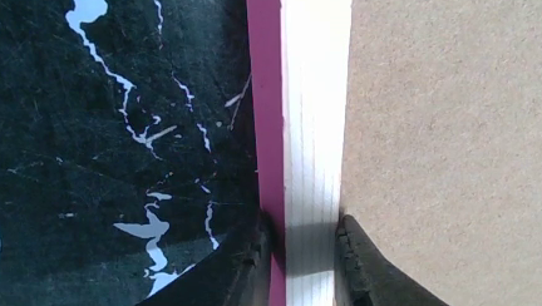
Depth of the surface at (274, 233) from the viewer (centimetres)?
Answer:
14.1cm
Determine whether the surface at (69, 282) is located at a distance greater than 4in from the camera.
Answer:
yes
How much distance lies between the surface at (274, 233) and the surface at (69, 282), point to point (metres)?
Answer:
0.054m
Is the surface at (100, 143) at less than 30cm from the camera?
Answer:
yes
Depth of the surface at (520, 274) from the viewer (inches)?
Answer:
8.1in
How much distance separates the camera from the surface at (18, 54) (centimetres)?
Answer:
10.3cm
